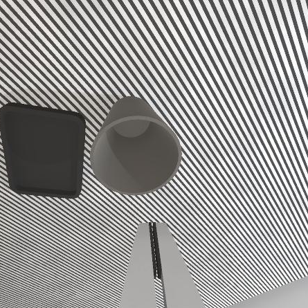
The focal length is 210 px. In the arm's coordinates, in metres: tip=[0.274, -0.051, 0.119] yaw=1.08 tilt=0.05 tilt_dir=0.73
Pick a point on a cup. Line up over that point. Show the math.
Cup: at (135, 149)
Spot straight below the gripper: (133, 120)
Error right in the picture ≈ -0.001 m
Error up in the picture ≈ -0.026 m
Picture right, in the arm's axes = (cos(yaw), sin(yaw)) = (cos(1.08), sin(1.08)) = (0.471, 0.882)
Picture up, in the arm's axes = (-sin(yaw), cos(yaw)) = (-0.882, 0.471)
Move = error right · picture right + error up · picture up = -0.001 · (0.471, 0.882) + (-0.026) · (-0.882, 0.471) = (0.022, -0.013) m
Goal = tip + move = (0.274, -0.051) + (0.022, -0.013) = (0.296, -0.064) m
Length of the move = √(0.022² + (-0.013)²) = 0.026 m
Lined up before the move (within 0.02 m)? 0.026 ≥ 0.02, so no
